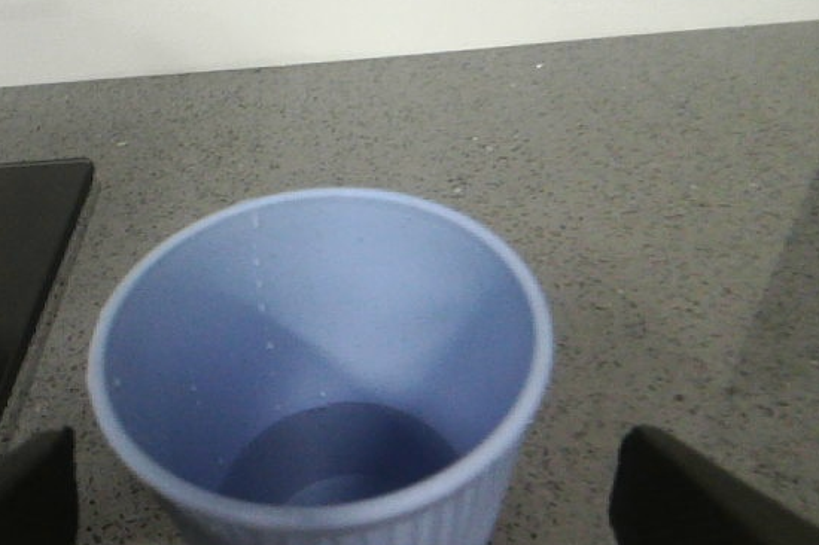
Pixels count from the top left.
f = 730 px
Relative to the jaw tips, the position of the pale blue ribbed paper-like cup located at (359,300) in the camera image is higher.
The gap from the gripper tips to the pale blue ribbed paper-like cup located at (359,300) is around 6.6 cm.
